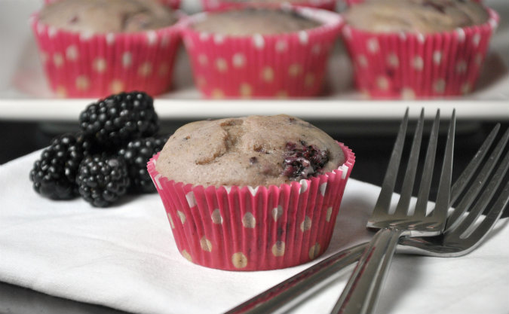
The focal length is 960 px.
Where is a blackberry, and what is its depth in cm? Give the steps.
Pixel: (119, 120)
Opposite edges: (80, 128), (154, 111)
Span in pixels = sqrt((154 - 80)**2 + (128 - 111)**2) = 76 px
Actual span ~ 2.9 cm
Distance = focal length * actual span / span in pixels = 960 * 2.9 / 76 = 36.6 cm
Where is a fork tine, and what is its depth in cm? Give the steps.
Pixel: (446, 175)
Opposite edges: (444, 227), (455, 109)
Span in pixels = sqrt((455 - 444)**2 + (227 - 109)**2) = 119 px
Actual span ~ 4.1 cm
Distance = focal length * actual span / span in pixels = 960 * 4.1 / 119 = 33.1 cm
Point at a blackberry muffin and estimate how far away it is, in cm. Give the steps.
Pixel: (251, 190)
Opposite edges: (159, 192), (343, 189)
Span in pixels = sqrt((343 - 159)**2 + (192 - 189)**2) = 184 px
Actual span ~ 6.0 cm
Distance = focal length * actual span / span in pixels = 960 * 6.0 / 184 = 31.3 cm
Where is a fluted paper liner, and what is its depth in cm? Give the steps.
Pixel: (254, 220)
Opposite edges: (170, 224), (337, 214)
Span in pixels = sqrt((337 - 170)**2 + (224 - 214)**2) = 167 px
Actual span ~ 5.5 cm
Distance = focal length * actual span / span in pixels = 960 * 5.5 / 167 = 31.6 cm
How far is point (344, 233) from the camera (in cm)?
33.4
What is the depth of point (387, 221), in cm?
32.8
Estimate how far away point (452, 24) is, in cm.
47.8
